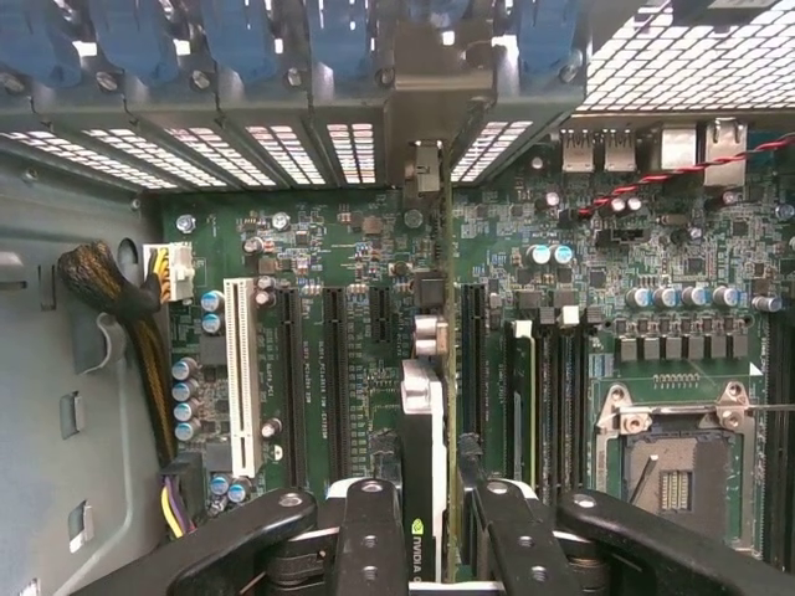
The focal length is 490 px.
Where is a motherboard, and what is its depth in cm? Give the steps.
Pixel: (616, 328)
Endpoints: (170, 322), (776, 356)
Size in the image = √((776 - 170)² + (356 - 322)²) = 607 px
Real size ≈ 27.9 cm
Distance = focal length × real size / size in the image = 490 × 27.9 / 607 = 22.5 cm
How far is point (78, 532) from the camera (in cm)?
16.3
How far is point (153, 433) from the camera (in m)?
0.214
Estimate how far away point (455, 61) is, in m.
0.105
